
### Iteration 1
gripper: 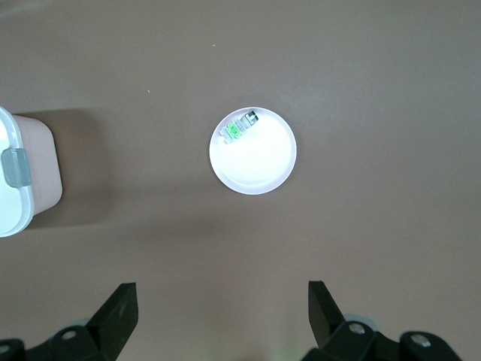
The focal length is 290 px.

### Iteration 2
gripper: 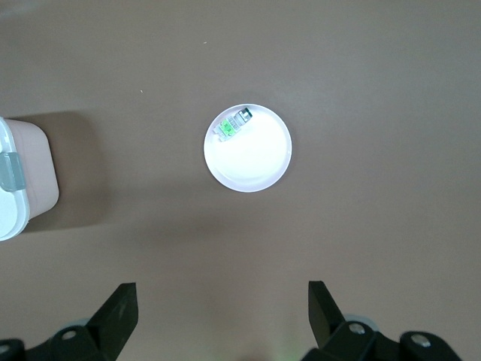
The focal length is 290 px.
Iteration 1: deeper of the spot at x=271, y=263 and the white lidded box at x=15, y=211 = The spot at x=271, y=263
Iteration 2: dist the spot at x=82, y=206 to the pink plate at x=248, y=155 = 15.5 in
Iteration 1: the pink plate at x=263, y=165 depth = 25.0 in
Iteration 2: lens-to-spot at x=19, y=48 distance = 23.9 in
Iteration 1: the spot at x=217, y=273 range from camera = 26.6 in
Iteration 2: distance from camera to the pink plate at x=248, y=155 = 24.8 in
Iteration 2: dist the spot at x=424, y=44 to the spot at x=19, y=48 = 33.1 in
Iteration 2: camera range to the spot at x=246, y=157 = 24.8 in
